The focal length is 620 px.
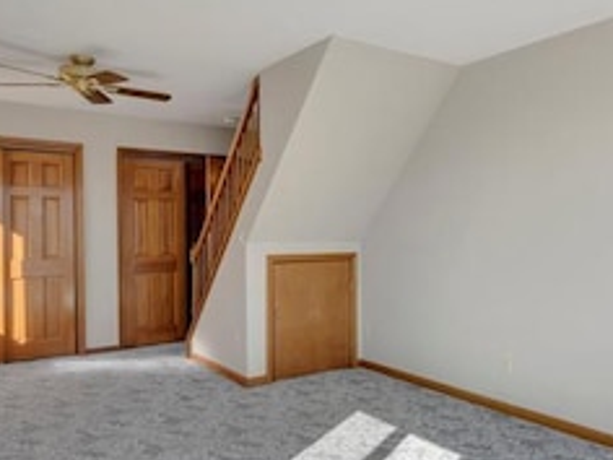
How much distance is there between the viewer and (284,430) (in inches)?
154

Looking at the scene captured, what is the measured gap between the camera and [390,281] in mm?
5146

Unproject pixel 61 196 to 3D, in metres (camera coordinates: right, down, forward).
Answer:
(-2.20, -0.32, 6.66)

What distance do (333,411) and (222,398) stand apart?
911mm

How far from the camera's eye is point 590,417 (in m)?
3.29

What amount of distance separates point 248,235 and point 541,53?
260 cm

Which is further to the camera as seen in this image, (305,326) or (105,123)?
(105,123)

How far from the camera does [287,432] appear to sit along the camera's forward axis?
12.7 ft

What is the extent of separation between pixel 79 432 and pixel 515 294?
2818 millimetres

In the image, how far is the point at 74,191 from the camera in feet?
22.0

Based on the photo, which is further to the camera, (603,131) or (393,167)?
(393,167)

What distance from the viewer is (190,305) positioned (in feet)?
24.1

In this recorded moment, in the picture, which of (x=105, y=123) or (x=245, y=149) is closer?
(x=245, y=149)

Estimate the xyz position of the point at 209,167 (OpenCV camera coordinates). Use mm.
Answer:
(-953, -695, 7356)

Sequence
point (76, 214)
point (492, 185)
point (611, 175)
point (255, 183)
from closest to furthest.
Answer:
point (611, 175) → point (492, 185) → point (255, 183) → point (76, 214)

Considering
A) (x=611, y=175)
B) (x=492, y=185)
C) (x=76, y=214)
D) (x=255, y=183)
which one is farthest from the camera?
(x=76, y=214)

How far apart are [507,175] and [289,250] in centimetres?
205

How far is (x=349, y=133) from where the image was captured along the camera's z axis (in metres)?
4.46

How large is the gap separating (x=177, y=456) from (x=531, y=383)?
2110 millimetres

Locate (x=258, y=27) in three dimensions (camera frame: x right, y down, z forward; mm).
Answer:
(-215, -1173, 3736)

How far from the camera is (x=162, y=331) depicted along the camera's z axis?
23.5ft

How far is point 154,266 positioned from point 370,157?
10.6 ft

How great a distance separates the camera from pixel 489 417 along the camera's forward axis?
12.7 ft
